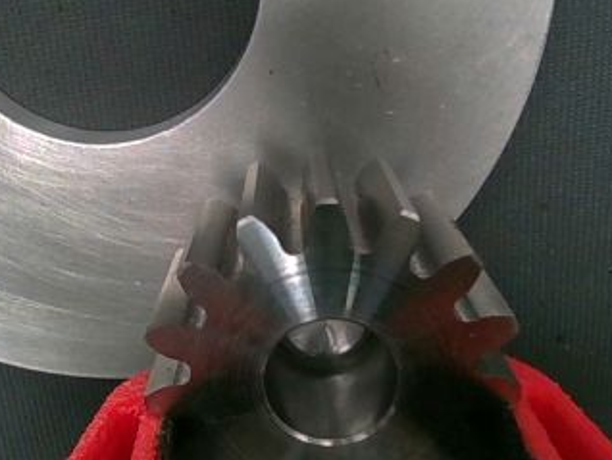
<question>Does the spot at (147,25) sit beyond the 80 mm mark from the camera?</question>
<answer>yep</answer>
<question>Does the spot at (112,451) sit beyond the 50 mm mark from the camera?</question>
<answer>yep</answer>
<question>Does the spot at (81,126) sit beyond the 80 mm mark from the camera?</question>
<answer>yep</answer>
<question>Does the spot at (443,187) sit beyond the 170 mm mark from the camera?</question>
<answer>nope</answer>
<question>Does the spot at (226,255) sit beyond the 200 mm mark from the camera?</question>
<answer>nope</answer>
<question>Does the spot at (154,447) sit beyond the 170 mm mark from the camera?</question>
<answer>nope</answer>
